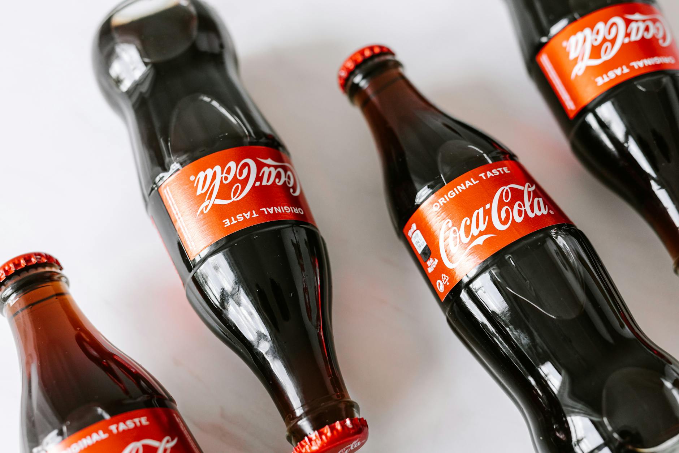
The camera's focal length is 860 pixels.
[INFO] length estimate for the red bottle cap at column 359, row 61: 1.1 in
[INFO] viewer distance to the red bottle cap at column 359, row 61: 17.1 in
